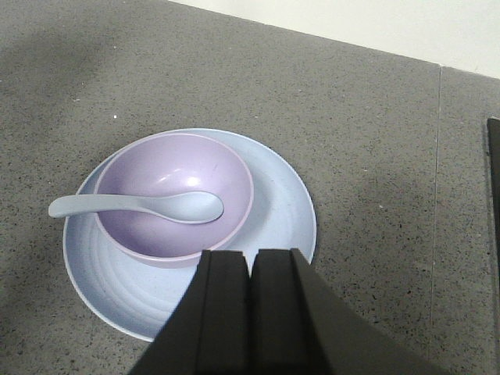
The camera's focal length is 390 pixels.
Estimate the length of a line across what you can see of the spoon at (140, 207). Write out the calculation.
Physical size ≈ 15.0 cm
Edges: (48, 207), (223, 207)
Apparent size = 223 - 48 = 175 px
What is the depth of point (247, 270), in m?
0.106
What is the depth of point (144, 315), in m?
0.311
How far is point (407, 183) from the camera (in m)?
0.430
